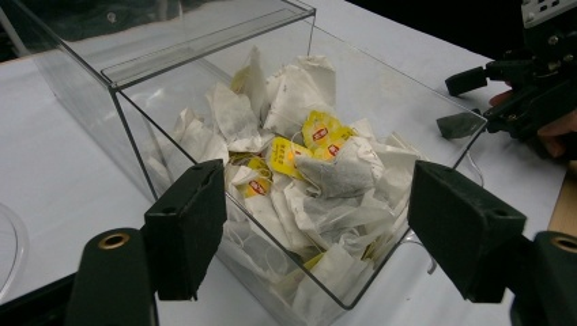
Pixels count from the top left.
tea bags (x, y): (300, 170)
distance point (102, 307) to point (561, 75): 335 mm
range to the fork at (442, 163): Not in frame
